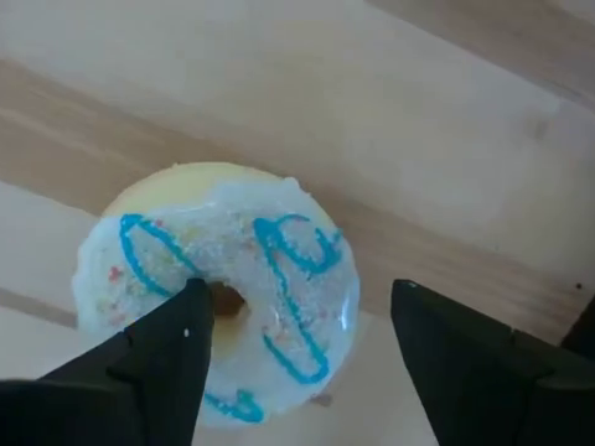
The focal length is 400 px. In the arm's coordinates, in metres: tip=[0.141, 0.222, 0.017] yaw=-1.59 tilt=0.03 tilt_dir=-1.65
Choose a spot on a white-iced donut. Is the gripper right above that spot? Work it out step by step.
White-iced donut: pixel (221, 291)
Going straight down, the gripper lands at: (304, 294)
Gap right in the picture ≈ -0.022 m
Gap up in the picture ≈ 0.001 m
Picture right, in the arm's axes = (cos(yaw), sin(yaw)) = (cos(-1.59), sin(-1.59)) = (-0.019, -1.000)
Picture up, in the arm's axes = (-sin(yaw), cos(yaw)) = (1.000, -0.019)
Move = gap right · picture right + gap up · picture up = -0.022 · (-0.019, -1.000) + 0.001 · (1.000, -0.019) = (0.001, 0.022) m
Goal = tip + move = (0.141, 0.222) + (0.001, 0.022) = (0.142, 0.244) m
Length of the move = √(0.001² + 0.022²) = 0.022 m
Lined up (within 0.02 m)? 0.022 ≥ 0.02, so no
